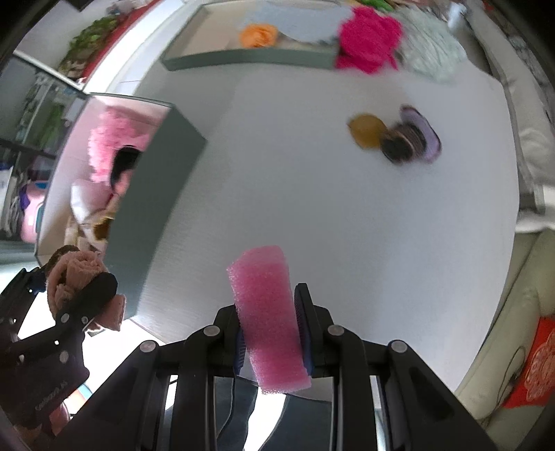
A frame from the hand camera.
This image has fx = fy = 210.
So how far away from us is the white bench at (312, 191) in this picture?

21.0 cm, roughly.

